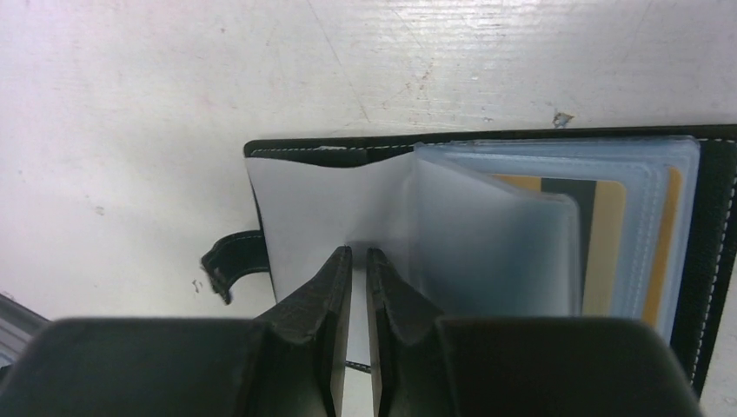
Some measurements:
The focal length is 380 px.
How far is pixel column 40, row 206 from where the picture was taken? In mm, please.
269 mm
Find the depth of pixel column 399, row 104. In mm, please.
126 mm
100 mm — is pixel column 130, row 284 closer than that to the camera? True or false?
false
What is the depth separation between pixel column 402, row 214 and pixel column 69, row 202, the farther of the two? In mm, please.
112 mm
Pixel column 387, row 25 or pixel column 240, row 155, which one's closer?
pixel column 387, row 25
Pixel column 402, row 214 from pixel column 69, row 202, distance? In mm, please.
239 mm
